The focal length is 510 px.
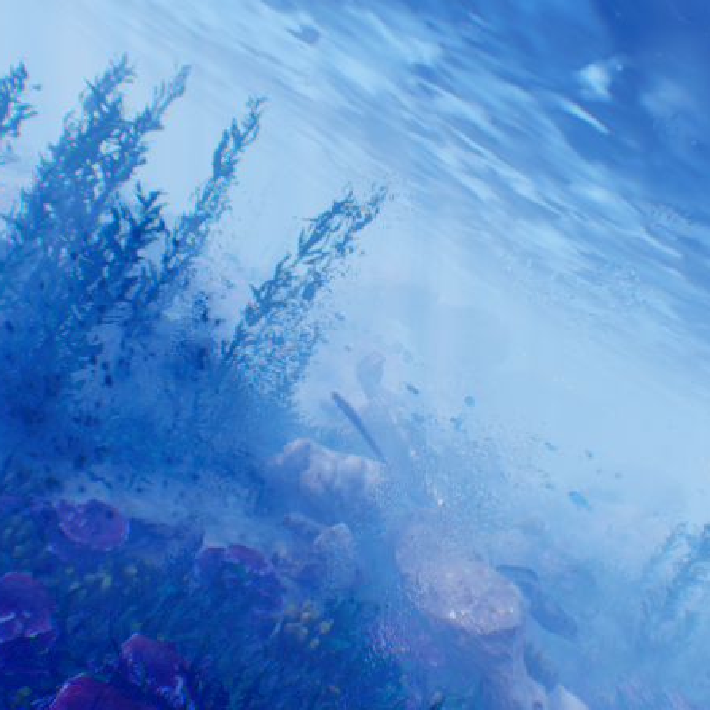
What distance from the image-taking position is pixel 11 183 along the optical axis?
28.3 metres

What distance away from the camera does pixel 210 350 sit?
20.1m

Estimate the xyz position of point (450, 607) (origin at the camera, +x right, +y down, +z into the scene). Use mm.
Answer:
(2097, 5441, 10765)

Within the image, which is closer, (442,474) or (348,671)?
(348,671)

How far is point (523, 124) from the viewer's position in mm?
14900

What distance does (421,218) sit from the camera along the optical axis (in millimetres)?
38170

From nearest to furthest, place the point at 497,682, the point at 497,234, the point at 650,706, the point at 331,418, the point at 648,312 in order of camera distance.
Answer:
the point at 497,682
the point at 650,706
the point at 331,418
the point at 648,312
the point at 497,234

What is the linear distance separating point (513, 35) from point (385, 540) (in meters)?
13.4

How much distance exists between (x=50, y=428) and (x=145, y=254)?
68.2 feet

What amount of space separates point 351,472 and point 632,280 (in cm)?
1663

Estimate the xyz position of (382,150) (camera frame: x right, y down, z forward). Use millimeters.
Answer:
(1575, -10896, 27066)

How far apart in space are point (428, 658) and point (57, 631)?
6.96 m

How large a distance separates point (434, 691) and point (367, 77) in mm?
19208

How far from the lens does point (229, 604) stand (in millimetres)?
9062

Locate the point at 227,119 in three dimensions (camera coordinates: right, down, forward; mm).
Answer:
(-11626, -22129, 49592)

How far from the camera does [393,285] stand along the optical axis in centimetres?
3969

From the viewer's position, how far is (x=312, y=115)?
29.1m

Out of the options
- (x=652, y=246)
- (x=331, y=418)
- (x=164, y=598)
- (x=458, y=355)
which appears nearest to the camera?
(x=164, y=598)

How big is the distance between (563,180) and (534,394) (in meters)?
39.1

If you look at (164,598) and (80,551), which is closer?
(164,598)

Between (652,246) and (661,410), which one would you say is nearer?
(652,246)

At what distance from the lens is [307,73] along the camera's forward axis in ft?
74.9

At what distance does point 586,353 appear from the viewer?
5437 cm
